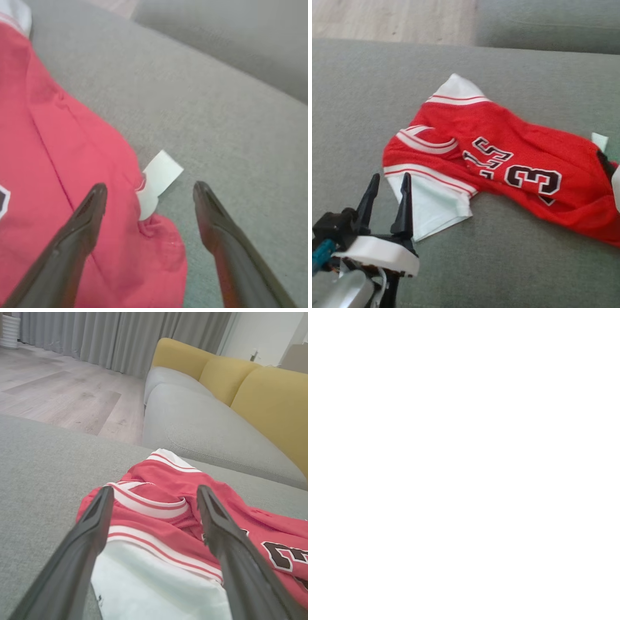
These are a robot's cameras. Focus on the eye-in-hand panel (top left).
Which is farther from the spot the photo was taken from, pixel (x=223, y=242) or the white tag located at (x=159, y=180)? Answer: white tag located at (x=159, y=180)
Work out how far pixel (x=39, y=225) is from the camera's viewpoint. [centimetres] Number only. Answer: 12.7
What's the z-distance of pixel (x=98, y=89) from the camera in centimetres? Number only. Answer: 24.6
Pixel (x=294, y=177) from pixel (x=150, y=60), distance in centimetres? Number only. Answer: 22.9
Please report the distance between the lens and pixel (x=150, y=60). [centimetres] Number only. Answer: 29.8
